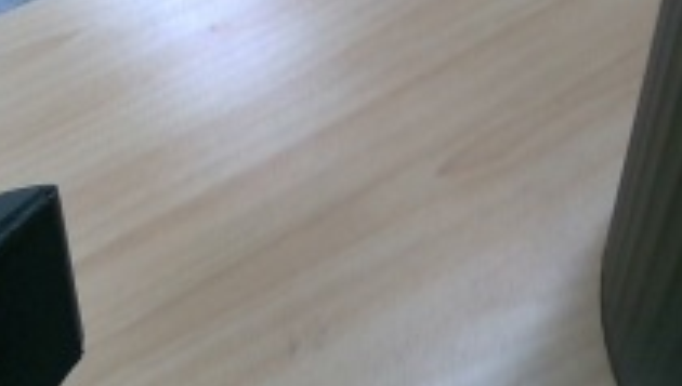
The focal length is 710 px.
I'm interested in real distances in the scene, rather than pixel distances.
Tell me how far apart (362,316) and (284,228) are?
0.154ft

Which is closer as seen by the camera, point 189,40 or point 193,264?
point 193,264

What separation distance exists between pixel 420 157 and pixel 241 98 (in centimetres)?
8.3

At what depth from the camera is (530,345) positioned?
0.711 ft

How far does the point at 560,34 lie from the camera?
0.998ft

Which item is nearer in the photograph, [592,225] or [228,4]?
[592,225]

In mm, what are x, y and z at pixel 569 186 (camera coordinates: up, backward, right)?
(2, -253, 83)

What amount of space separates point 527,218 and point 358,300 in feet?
0.22

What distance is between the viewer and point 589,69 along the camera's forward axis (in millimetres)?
289

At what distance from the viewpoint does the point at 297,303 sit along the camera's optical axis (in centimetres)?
23.7

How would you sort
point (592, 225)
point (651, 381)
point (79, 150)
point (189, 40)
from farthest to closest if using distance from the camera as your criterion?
point (189, 40), point (79, 150), point (592, 225), point (651, 381)

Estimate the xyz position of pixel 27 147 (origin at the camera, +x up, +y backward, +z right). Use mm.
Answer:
(18, -299, -129)

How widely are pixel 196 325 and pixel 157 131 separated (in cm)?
9.6

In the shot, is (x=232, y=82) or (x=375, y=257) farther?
(x=232, y=82)

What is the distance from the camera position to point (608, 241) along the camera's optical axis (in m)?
0.21

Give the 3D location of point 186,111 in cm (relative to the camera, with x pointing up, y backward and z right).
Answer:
(3.4, -30.1, -6.4)

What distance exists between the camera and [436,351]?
219 millimetres

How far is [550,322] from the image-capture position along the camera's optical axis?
221mm

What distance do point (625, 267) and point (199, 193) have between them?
0.16 meters

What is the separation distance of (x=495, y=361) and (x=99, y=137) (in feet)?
0.61

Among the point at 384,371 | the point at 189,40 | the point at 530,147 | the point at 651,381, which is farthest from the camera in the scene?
the point at 189,40

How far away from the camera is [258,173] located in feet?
0.90

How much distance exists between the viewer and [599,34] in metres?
0.30
